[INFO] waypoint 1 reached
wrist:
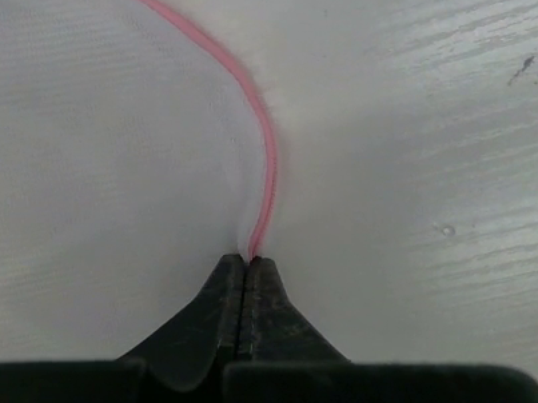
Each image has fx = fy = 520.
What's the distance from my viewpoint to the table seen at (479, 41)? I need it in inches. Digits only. 5.2
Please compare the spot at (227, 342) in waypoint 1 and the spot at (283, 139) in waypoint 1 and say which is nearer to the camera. spot at (227, 342) in waypoint 1
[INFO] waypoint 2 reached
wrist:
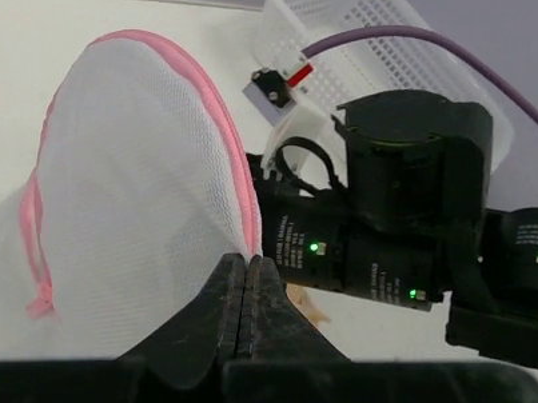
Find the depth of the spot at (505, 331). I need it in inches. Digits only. 9.7
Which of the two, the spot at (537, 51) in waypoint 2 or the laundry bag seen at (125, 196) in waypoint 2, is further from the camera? spot at (537, 51) in waypoint 2
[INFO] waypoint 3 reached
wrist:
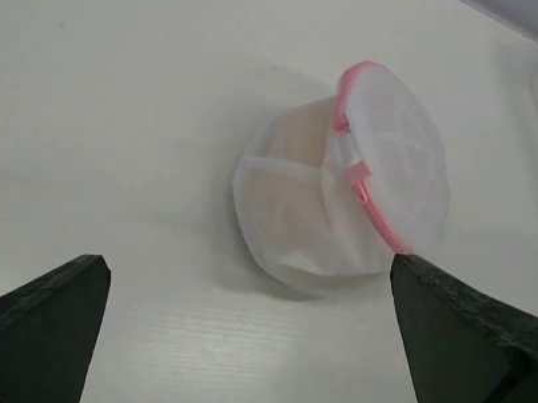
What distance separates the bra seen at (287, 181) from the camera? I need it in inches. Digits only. 13.9
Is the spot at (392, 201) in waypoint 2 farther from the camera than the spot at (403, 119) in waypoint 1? yes
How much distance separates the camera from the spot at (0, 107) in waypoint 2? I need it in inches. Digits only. 17.9
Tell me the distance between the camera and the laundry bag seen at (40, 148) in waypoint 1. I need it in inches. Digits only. 5.7
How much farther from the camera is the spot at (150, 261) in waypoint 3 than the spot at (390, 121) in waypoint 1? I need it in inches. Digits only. 9.1
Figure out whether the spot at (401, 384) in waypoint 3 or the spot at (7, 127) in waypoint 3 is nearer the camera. spot at (7, 127) in waypoint 3
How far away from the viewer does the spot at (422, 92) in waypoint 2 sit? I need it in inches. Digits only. 10.3
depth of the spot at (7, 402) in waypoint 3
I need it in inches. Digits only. 3.7
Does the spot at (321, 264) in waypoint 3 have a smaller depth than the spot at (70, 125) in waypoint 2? no
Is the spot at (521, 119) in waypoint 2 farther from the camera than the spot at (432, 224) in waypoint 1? yes
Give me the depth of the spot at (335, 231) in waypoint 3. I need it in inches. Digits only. 12.6
